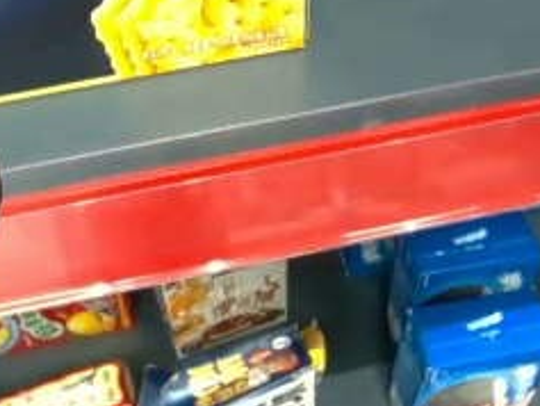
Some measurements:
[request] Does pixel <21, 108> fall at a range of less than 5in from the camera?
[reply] No
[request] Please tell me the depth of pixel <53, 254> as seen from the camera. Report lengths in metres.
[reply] 0.242m
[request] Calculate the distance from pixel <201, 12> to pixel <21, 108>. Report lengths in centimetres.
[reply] 6.9cm
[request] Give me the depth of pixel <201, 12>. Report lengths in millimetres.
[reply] 245mm
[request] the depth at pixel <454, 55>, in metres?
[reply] 0.268m
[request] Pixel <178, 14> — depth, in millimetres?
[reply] 243mm
